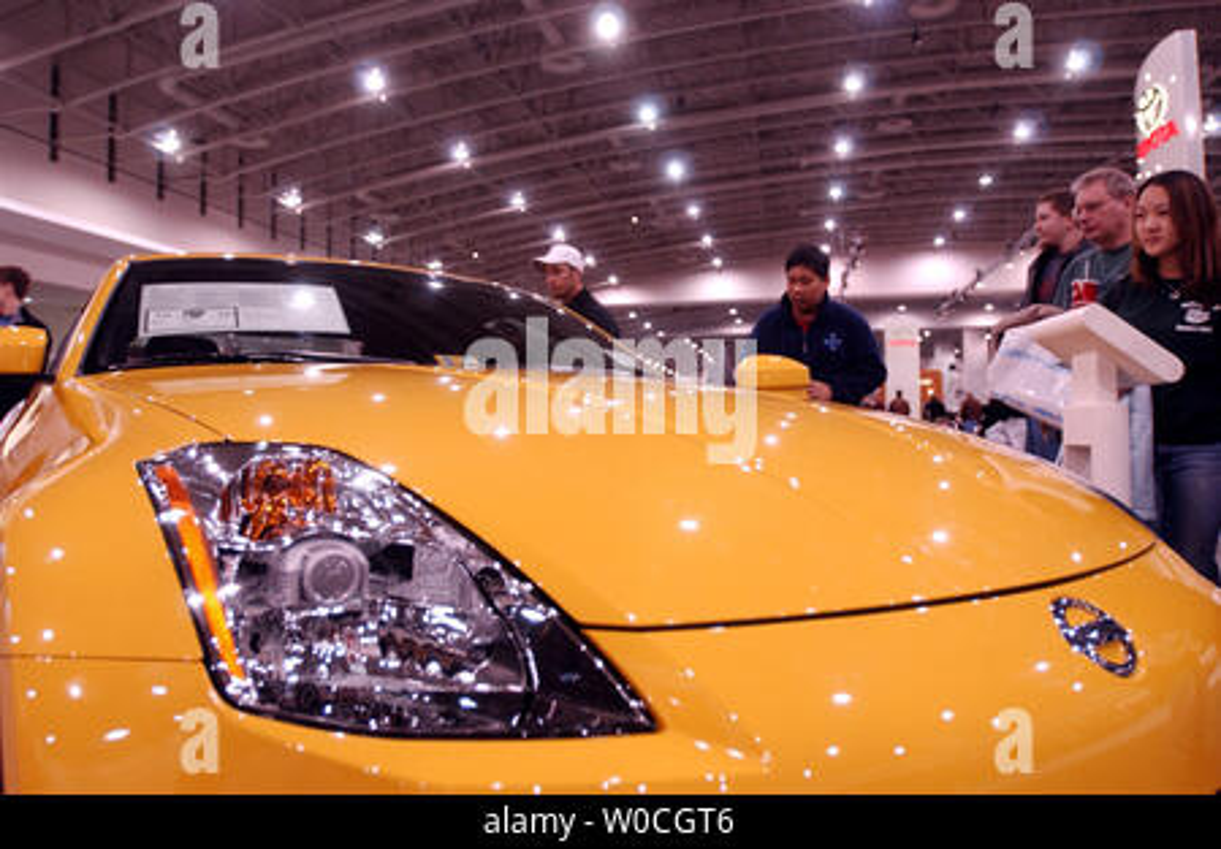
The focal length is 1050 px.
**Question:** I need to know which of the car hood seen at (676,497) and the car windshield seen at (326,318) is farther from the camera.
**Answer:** the car windshield

